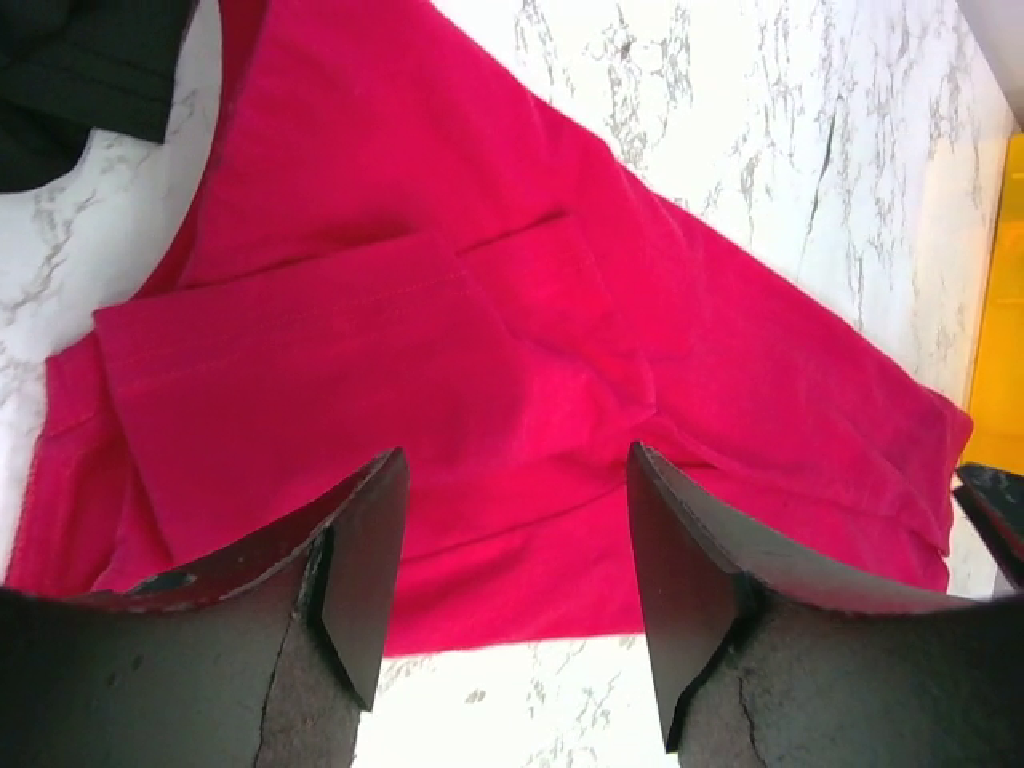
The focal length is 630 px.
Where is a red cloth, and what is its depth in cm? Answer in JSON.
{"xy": [413, 263], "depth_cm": 21.7}
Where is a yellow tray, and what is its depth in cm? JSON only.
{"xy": [997, 388], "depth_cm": 57.6}
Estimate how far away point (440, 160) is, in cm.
22.4
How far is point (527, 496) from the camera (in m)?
0.27
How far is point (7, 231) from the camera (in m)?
0.16
